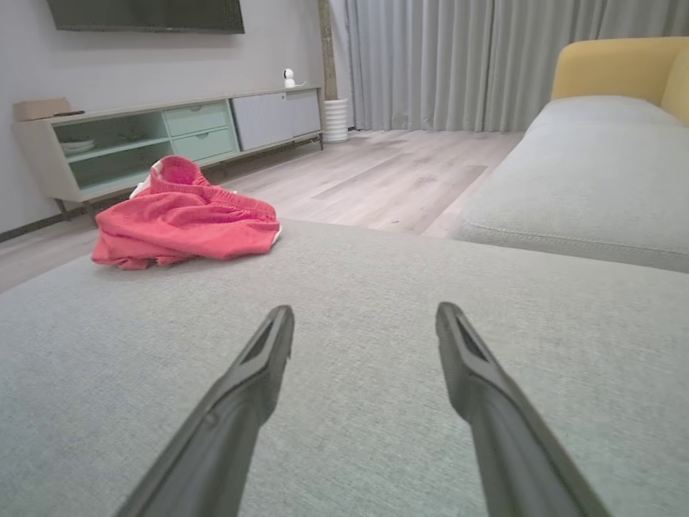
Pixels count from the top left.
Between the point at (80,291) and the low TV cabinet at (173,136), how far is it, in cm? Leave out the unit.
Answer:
192.7
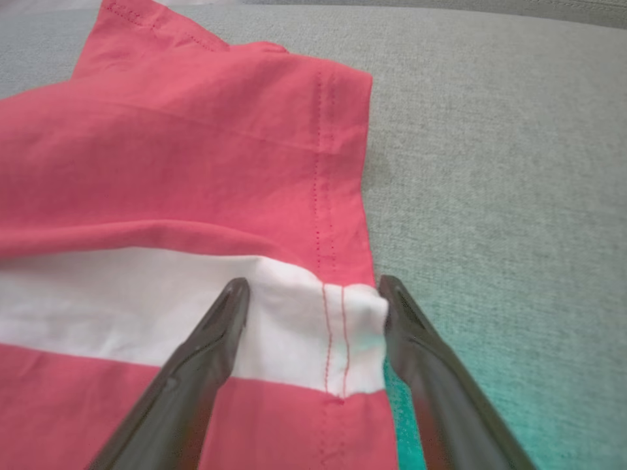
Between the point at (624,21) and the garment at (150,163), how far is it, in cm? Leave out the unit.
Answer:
48.2
